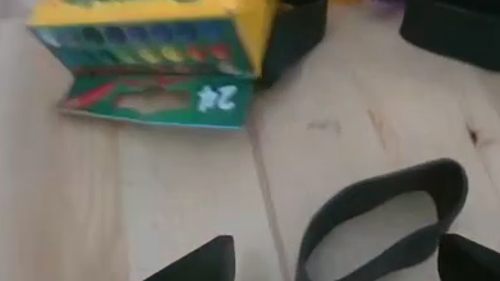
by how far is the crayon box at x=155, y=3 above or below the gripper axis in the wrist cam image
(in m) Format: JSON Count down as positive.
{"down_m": -0.06}
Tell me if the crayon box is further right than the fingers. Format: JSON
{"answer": false}
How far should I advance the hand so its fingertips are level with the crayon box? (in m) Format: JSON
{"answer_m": 0.04}
